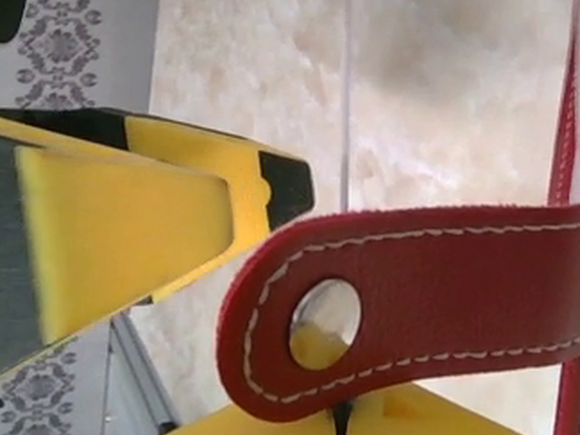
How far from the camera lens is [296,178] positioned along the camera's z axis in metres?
0.20

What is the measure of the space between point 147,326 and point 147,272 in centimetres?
53.0

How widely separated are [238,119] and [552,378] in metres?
0.28

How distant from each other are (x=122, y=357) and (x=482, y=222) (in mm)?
676

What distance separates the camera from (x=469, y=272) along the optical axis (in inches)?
3.10

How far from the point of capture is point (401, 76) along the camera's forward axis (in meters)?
0.28

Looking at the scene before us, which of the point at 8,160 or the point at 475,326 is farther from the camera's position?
the point at 8,160

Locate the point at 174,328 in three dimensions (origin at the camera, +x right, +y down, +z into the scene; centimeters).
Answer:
(-9.0, 8.6, 57.6)

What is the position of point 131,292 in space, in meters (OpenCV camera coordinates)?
(-0.029, 0.013, 0.132)

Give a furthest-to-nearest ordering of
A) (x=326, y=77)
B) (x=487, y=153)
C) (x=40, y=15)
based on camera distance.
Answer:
(x=40, y=15) > (x=326, y=77) > (x=487, y=153)

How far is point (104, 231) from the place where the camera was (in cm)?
12.9

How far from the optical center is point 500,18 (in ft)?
0.76

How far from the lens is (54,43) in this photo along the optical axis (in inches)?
25.33

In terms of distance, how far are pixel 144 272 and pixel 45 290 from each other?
1.7 centimetres

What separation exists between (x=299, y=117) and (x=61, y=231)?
25.3 cm

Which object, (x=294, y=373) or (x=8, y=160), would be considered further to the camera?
(x=8, y=160)

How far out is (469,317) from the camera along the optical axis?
0.263ft

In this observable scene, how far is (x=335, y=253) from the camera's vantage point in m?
0.07

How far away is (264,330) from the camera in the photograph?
0.07 meters

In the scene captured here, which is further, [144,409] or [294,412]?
[144,409]

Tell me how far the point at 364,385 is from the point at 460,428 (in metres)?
0.01

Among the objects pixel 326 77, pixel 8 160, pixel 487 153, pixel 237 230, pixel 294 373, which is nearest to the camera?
pixel 294 373

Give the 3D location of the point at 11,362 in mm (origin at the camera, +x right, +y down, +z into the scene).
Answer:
(-48, 25, 129)
